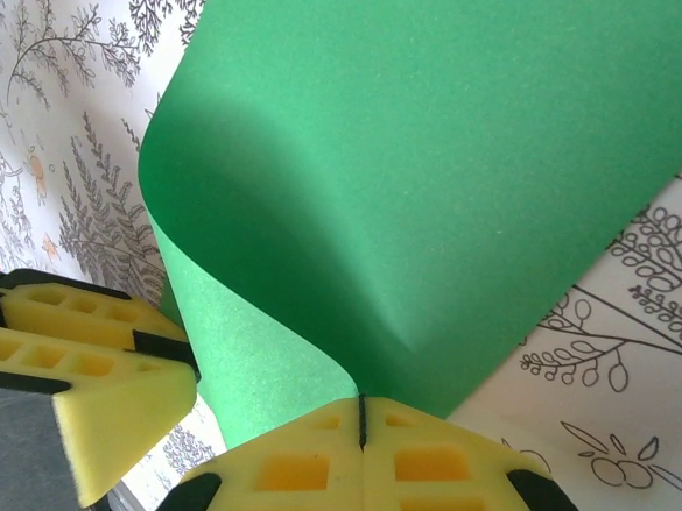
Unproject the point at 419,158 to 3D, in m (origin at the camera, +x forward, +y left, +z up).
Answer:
(0.078, -0.014, 0.017)

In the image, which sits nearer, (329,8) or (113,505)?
(329,8)

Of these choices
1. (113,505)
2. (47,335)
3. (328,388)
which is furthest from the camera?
(113,505)

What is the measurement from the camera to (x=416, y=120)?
76 mm

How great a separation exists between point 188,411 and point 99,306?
48 millimetres

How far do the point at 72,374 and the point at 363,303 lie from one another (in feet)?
0.270

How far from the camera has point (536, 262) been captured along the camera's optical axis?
0.070 metres

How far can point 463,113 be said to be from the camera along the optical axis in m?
0.071

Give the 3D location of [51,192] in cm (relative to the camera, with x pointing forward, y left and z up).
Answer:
(21.1, 13.3, 2.9)

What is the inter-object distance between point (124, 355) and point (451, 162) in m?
0.112

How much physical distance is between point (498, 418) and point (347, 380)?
3.4cm

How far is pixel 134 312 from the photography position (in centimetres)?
16.1

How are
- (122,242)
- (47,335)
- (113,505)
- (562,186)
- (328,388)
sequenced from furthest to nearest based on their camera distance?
(113,505) > (122,242) > (47,335) > (328,388) > (562,186)

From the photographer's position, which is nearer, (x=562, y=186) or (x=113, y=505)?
(x=562, y=186)

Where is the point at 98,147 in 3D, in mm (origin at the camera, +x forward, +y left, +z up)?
(163, 86, 39)

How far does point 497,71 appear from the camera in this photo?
65 mm

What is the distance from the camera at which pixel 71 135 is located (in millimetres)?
176

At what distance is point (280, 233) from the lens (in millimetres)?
105

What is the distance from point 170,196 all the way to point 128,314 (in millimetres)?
61

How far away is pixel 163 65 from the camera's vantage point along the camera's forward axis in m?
0.121

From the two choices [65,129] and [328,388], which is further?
[65,129]

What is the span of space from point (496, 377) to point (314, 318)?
0.042 metres

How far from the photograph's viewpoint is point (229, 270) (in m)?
0.117
